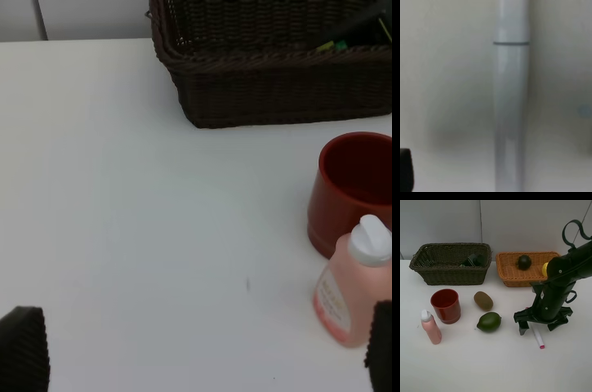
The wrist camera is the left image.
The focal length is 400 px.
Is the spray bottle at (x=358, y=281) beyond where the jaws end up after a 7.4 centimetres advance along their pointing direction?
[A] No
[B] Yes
B
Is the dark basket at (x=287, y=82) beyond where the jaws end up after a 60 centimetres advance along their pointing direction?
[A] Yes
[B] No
B
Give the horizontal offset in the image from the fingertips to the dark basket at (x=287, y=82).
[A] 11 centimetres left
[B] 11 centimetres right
B
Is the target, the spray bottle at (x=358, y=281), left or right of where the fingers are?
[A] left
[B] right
B
